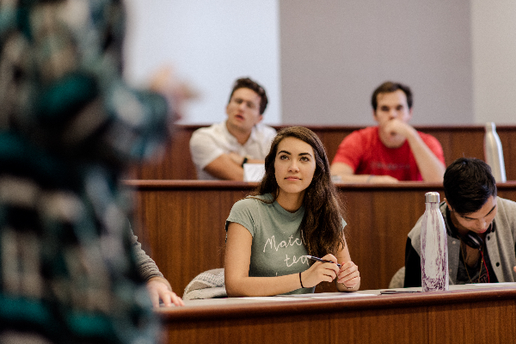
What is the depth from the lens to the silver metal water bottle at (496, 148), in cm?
605.8
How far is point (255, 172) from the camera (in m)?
5.896
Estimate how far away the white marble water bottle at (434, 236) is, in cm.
489.2
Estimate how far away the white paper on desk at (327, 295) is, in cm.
484.9
